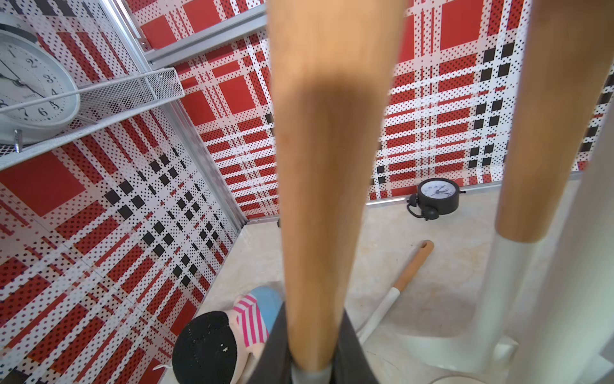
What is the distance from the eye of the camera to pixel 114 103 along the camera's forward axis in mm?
355

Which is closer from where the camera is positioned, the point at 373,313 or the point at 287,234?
the point at 287,234

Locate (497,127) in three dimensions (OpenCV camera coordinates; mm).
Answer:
(430, -135, 495)

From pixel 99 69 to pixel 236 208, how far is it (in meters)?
0.432

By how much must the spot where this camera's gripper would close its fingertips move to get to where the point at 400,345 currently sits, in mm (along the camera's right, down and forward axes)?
(135, 169, 230)

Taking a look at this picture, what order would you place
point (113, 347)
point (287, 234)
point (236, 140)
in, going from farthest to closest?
point (236, 140) > point (113, 347) > point (287, 234)

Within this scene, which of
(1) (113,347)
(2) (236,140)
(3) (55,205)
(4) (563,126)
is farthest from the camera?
(2) (236,140)

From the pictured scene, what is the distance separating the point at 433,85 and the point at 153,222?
0.664 m

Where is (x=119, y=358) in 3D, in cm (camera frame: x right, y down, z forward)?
(-33.3, 27.5, 37.6)

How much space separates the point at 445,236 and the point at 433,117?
251 millimetres

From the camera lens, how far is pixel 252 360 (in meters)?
0.358

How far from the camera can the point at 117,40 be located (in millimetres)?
446

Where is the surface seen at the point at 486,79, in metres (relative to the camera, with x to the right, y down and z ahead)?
(0.363, -0.213, 0.444)

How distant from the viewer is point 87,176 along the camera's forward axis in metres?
0.366

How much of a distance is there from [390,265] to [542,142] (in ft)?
1.271

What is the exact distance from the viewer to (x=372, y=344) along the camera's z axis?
33.7 centimetres

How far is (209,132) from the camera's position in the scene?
57.9cm

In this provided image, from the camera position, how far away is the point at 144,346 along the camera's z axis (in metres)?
0.415

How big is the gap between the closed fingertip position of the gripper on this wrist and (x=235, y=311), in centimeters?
32.9

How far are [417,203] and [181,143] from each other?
2.030 feet

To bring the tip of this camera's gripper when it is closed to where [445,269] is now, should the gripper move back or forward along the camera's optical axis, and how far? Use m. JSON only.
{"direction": "forward", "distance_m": 0.300}

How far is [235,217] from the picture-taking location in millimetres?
702

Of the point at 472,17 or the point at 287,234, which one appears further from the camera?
the point at 472,17

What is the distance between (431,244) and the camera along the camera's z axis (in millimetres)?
428

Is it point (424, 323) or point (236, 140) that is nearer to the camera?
point (424, 323)

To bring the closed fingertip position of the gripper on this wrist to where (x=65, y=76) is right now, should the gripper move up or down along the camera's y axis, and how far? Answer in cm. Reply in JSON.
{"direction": "up", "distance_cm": 19.0}

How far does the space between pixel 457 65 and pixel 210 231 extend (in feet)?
2.324
